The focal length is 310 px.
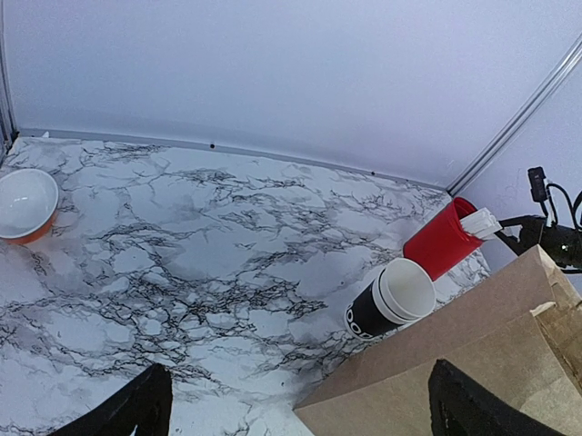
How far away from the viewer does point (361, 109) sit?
0.609 metres

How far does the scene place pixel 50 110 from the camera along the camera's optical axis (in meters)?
0.417

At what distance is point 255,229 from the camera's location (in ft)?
1.617

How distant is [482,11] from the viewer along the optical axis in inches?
17.34

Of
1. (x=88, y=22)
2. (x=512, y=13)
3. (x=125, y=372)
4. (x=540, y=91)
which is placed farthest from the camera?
(x=540, y=91)

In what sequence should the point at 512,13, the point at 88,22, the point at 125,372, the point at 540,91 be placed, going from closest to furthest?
the point at 125,372 < the point at 88,22 < the point at 512,13 < the point at 540,91

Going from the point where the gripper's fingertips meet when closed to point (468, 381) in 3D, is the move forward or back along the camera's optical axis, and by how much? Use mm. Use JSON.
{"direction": "back", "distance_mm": 20}

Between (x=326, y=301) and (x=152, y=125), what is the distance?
0.450 m

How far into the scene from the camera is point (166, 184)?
0.474m

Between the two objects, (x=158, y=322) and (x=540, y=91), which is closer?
(x=158, y=322)

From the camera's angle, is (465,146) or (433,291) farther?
(465,146)

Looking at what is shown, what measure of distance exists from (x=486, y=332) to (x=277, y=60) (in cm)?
50.4

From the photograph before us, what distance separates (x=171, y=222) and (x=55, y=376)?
10.81 inches

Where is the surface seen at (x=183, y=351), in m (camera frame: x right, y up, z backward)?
(-0.137, -0.154, -0.333)

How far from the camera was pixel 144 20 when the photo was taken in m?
0.363

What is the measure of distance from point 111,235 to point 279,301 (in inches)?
10.23

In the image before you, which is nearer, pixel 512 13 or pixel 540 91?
pixel 512 13

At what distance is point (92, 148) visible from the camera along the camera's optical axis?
17.71 inches

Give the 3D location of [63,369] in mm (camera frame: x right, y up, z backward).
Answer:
(-266, -166, -253)

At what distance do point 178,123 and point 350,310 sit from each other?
45.4cm

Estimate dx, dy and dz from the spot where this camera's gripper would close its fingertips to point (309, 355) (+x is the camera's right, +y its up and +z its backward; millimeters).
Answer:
(17, -127, -303)

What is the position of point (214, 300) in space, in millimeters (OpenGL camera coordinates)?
(-110, -102, -393)

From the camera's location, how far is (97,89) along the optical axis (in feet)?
1.399

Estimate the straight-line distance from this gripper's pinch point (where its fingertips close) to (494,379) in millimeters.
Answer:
146

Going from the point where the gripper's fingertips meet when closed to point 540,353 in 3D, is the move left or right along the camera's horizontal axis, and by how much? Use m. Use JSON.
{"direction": "right", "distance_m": 0.139}

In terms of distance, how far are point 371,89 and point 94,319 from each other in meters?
0.618

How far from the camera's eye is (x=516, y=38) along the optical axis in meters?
0.494
